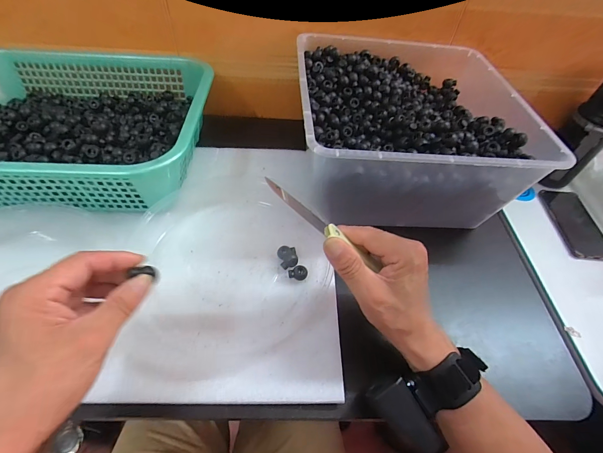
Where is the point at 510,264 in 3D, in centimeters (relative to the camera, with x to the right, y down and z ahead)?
(27.2, 5.0, 41.3)

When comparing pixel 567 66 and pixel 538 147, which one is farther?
pixel 567 66

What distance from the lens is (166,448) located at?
417 millimetres

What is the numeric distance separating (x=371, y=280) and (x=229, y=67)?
474mm

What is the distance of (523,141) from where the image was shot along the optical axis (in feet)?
1.296

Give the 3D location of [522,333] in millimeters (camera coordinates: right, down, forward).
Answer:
(253, 122, 362)

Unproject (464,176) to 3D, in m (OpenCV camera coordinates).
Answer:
(0.186, -0.057, 0.362)

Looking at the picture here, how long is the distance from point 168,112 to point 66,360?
412 millimetres

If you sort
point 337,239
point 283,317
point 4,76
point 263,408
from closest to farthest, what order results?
point 337,239 < point 263,408 < point 283,317 < point 4,76

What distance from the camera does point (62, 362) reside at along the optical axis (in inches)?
7.63

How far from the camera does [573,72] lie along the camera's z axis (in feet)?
1.910

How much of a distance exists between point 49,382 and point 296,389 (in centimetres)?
19.7

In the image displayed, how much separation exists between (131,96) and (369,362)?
549 mm

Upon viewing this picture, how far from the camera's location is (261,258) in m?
0.398

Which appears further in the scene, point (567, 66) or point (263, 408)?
point (567, 66)

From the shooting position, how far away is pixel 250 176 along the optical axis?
0.492 m

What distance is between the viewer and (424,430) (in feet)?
0.891

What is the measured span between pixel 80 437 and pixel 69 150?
0.695 m

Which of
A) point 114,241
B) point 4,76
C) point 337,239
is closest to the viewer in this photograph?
point 337,239

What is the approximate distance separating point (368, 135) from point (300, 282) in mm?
233

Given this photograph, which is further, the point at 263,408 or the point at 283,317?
the point at 283,317

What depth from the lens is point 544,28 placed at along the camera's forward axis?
63.0 centimetres

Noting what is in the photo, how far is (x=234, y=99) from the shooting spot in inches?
23.39
